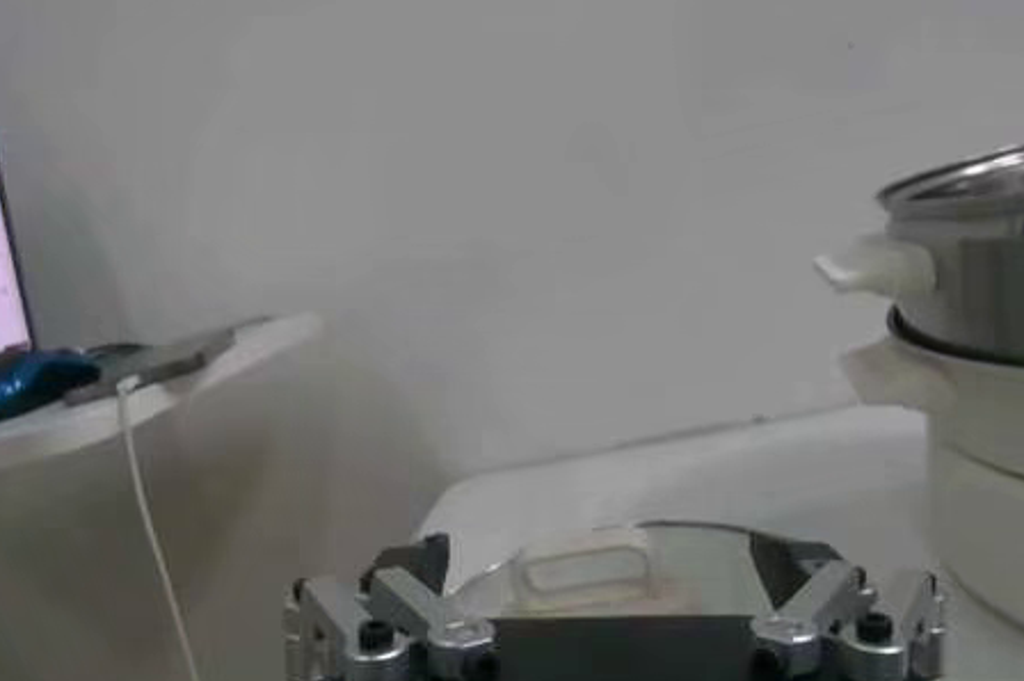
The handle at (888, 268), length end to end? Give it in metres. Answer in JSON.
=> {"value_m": 0.056}
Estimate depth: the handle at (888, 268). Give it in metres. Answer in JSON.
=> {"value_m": 0.357}
